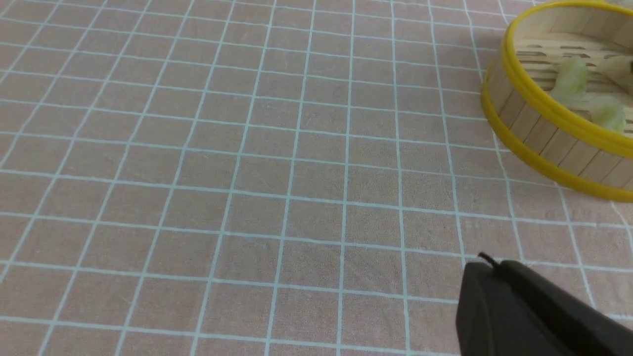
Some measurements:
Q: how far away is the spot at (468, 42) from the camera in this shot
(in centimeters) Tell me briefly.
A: 52.2 cm from the camera.
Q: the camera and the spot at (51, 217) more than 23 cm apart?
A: yes
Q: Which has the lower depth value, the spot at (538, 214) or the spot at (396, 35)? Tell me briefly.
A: The spot at (538, 214) is closer.
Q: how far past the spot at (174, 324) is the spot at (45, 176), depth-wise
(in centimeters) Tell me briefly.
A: Depth difference is 6.5 cm.
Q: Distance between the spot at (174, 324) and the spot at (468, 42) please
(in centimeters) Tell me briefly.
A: Roughly 43.4 cm.
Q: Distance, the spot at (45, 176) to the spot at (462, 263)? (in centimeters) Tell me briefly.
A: It's about 34.5 cm.
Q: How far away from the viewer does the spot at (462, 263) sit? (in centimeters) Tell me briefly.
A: Looks like 34.8 cm.
